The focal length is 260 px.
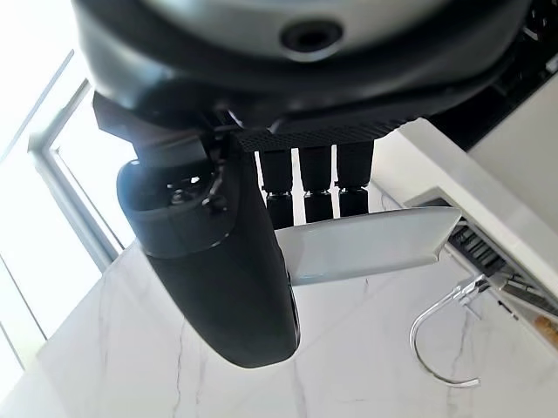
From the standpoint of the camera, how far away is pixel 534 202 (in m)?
0.398

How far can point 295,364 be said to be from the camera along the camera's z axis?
93.7 centimetres

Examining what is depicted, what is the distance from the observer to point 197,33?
42 mm

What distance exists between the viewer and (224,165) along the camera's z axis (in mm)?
64

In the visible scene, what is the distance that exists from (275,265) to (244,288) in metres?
0.012

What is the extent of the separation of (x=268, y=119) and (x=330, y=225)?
3.27 inches

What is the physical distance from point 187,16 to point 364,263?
0.131 m

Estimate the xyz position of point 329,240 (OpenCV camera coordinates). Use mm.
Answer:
(25, 12, 131)

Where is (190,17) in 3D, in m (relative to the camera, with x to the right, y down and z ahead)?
(-0.014, -0.031, 0.041)

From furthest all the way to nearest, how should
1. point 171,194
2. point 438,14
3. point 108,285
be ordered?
point 108,285 > point 171,194 > point 438,14

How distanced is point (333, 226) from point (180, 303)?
8.0cm

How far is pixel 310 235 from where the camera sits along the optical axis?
0.128 meters

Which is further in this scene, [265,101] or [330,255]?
[330,255]

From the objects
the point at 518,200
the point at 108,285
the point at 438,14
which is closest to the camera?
the point at 438,14

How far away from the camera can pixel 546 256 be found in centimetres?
36.6

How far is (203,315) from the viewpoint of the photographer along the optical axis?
7.7 cm

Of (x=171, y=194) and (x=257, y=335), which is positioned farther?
(x=257, y=335)

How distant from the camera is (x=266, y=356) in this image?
0.313 feet

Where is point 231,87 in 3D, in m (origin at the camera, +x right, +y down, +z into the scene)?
(-0.008, -0.023, 0.048)

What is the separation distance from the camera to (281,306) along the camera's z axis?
0.288ft

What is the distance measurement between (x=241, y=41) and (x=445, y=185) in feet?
1.484

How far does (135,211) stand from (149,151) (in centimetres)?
1.4

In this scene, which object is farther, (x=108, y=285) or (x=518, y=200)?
(x=108, y=285)
